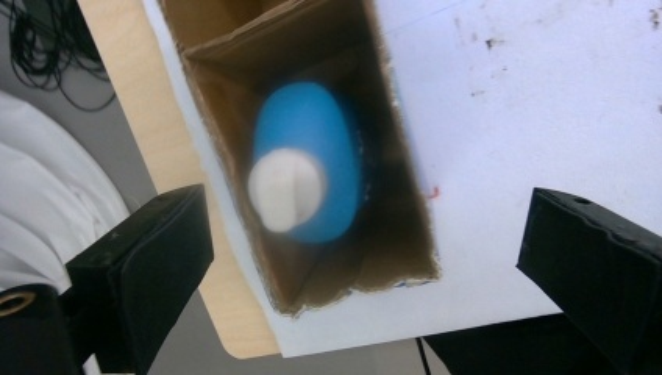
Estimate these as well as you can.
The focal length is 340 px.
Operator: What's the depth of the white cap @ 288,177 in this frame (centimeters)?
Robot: 13.2 cm
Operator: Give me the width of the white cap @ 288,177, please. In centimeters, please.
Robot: 3.2 cm
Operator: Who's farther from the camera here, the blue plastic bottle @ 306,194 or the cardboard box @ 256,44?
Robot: the cardboard box
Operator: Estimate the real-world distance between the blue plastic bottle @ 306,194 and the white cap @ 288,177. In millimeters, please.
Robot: 10 mm
